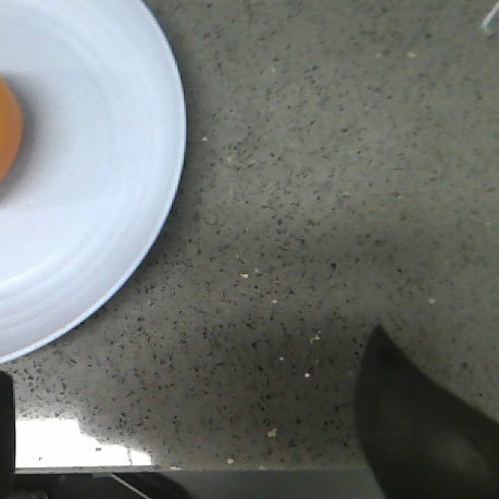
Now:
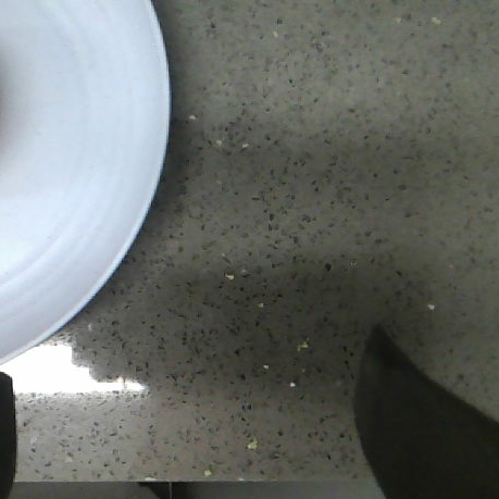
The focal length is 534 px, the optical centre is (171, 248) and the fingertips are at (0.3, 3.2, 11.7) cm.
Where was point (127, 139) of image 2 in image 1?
[150, 154]
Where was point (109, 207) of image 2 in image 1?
[135, 211]
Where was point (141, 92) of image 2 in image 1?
[160, 116]
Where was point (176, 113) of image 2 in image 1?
[191, 136]
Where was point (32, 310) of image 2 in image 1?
[65, 304]
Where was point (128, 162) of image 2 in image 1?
[151, 172]
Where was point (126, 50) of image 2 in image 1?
[147, 81]
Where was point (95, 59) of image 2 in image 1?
[119, 92]
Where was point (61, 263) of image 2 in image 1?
[92, 263]
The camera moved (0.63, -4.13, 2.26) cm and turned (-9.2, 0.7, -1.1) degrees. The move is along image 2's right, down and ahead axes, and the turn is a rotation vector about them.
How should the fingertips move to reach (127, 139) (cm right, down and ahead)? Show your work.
Match in image 1: (150, 154)
Lens distortion: small
With the camera's turn undone = (150, 154) rotated by (9.2, -0.7, 1.1) degrees = (145, 62)
Disparity in y = 62 − 139 = -77 px
Pixels from centre = 62 − 248 = -186 px
Depth = (focal length × move down − pixels from centre × move ahead) ÷ disparity = (534 × (-4.13) − (-186) × 2.26) ÷ (-77) = (-2205.42 − (-420.36)) ÷ (-77) = -1785.06 ÷ (-77) = 23.2 cm
Right of the camera = (x − centre x) × depth ÷ focal length = (127 − 171) × 23.2 ÷ 534 = -1.9 cm
Down from the camera = (y − centre y) × depth ÷ focal length = (139 − 248) × 23.2 ÷ 534 = -4.7 cm
From the fingertips = (right, down, depth) − fingertips = (-1.9, -4.7, 23.2) − (0.3, 3.2, 11.7) = (-2.2, -7.9, 11.5) cm
Would the fingertips close on that exact spot? no
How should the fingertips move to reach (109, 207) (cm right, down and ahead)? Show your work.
Match in image 1: (135, 211)
Lens distortion: small
With the camera's turn undone = (135, 211) rotated by (9.2, -0.7, 1.1) degrees = (129, 122)
Disparity in y = 122 − 207 = -85 px
Pixels from centre = 122 − 248 = -126 px
Depth = (focal length × move down − pixels from centre × move ahead) ÷ disparity = (534 × (-4.13) − (-126) × 2.26) ÷ (-85) = (-2205.42 − (-284.76)) ÷ (-85) = -1920.66 ÷ (-85) = 22.6 cm
Right of the camera = (x − centre x) × depth ÷ focal length = (109 − 171) × 22.6 ÷ 534 = -2.6 cm
Down from the camera = (y − centre y) × depth ÷ focal length = (207 − 248) × 22.6 ÷ 534 = -1.7 cm
From the fingertips = (right, down, depth) − fingertips = (-2.6, -1.7, 22.6) − (0.3, 3.2, 11.7) = (-2.9, -4.9, 10.9) cm
Would the fingertips close on that exact spot? no
